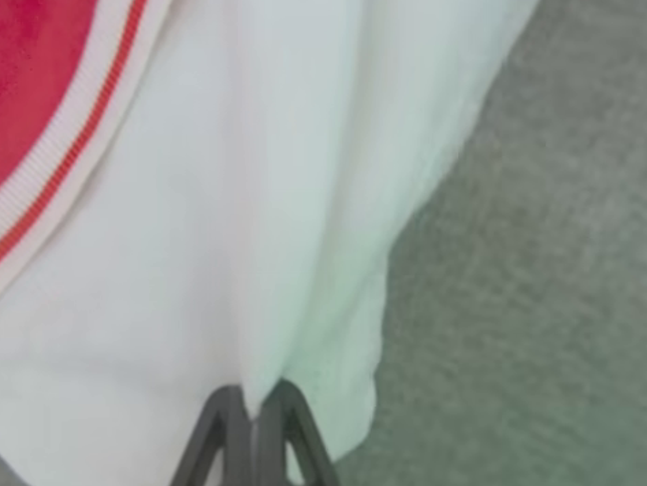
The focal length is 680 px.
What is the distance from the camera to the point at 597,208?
122 mm

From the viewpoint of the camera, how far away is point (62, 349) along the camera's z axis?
0.374ft

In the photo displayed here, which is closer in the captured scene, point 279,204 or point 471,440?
point 279,204

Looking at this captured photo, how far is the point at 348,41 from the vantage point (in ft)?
0.34

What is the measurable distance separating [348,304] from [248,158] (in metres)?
0.03

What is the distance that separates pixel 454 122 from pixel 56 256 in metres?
0.07

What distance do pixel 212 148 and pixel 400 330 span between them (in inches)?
1.81

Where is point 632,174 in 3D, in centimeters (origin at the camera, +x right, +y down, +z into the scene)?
(5.1, -1.1, 12.2)

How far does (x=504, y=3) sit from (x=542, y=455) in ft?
0.25

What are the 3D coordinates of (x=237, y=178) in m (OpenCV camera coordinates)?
(-0.013, -0.010, 0.106)

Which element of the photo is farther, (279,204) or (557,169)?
(557,169)

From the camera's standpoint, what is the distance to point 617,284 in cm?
12.2

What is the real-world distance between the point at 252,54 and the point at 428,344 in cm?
5.8

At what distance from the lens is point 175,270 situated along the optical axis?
111mm

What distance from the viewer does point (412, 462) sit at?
12.4cm

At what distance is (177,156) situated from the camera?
0.11 metres

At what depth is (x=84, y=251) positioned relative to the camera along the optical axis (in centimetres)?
11.2

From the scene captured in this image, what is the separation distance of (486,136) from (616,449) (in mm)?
58

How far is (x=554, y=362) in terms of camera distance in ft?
0.40

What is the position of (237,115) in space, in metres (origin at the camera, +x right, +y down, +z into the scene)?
(-0.014, -0.020, 0.107)
